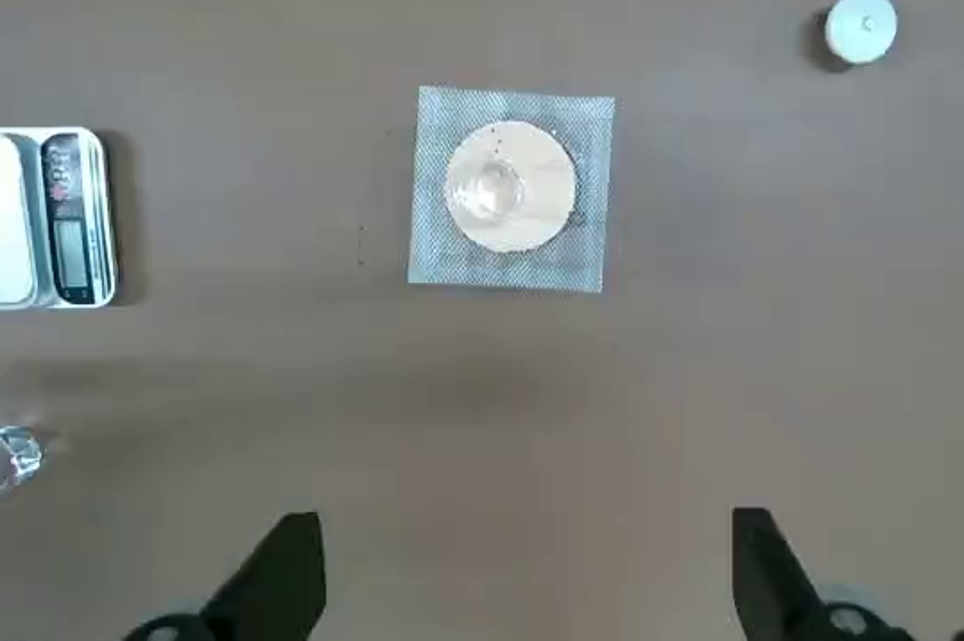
TCP advance needed to reach the round dish at (513,188) ... 11.4 inches.
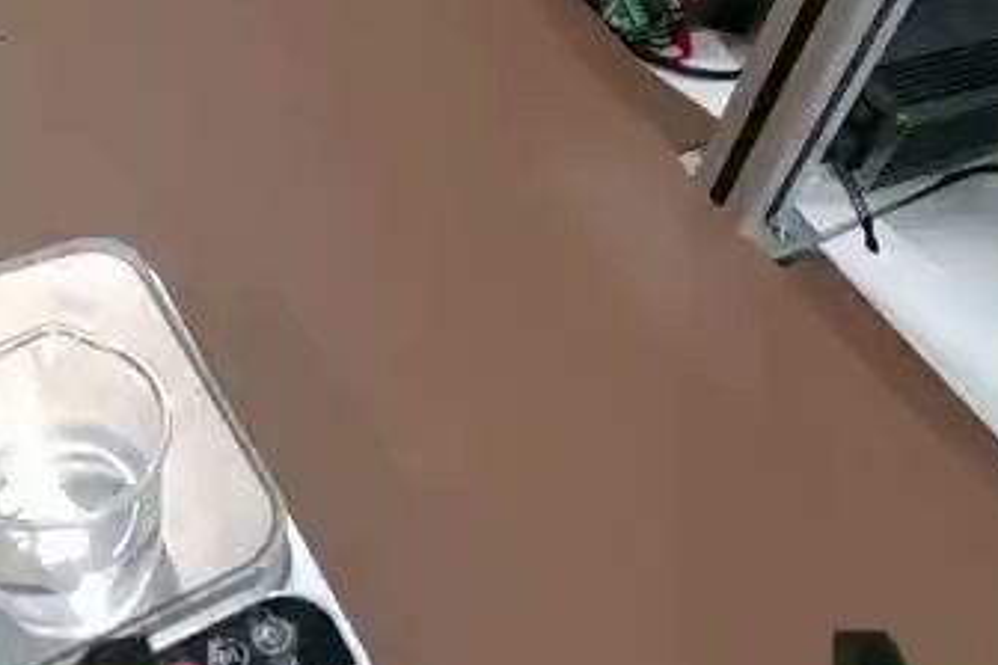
TCP advance needed to reach the balance at (218,654) ... 7.3 inches.
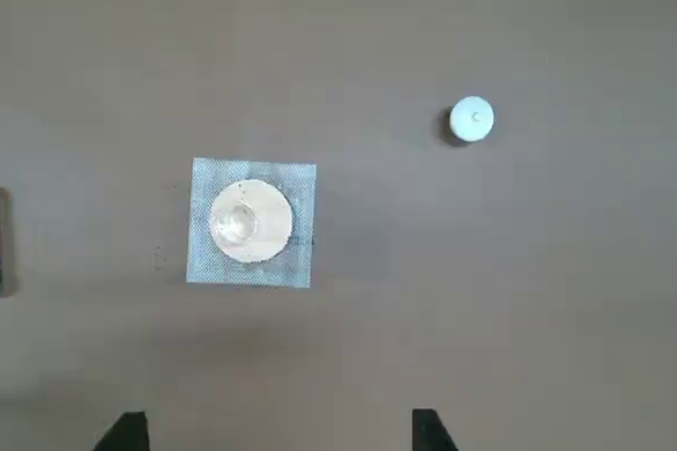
TCP advance needed to reach the gauze square at (294,266) ... 12.0 inches.
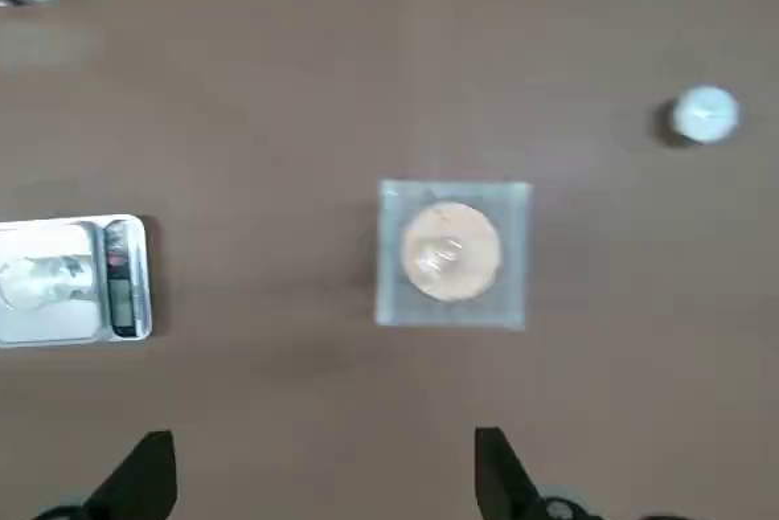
TCP advance needed to reach the square gauze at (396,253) ... 11.7 inches.
